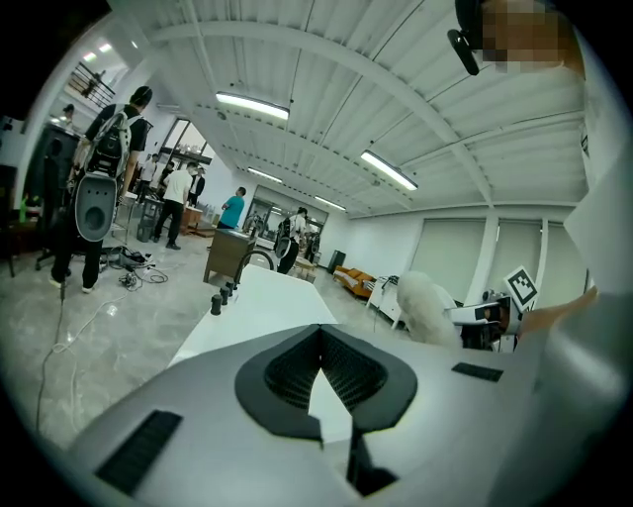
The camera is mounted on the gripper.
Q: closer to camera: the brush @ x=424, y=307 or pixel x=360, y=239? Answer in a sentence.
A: Checking the brush @ x=424, y=307 against pixel x=360, y=239, the one with less depth is the brush @ x=424, y=307.
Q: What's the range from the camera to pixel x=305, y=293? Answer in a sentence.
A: Seen from the camera, pixel x=305, y=293 lies at a depth of 1.32 meters.
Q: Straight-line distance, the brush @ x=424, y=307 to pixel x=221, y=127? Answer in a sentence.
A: The segment joining the brush @ x=424, y=307 and pixel x=221, y=127 has a length of 4.50 meters.
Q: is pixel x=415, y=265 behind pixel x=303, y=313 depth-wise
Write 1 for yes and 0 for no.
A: 1
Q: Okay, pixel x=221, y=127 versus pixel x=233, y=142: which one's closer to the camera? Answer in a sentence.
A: The nearer to the camera, of pixel x=221, y=127 and pixel x=233, y=142, is pixel x=221, y=127.
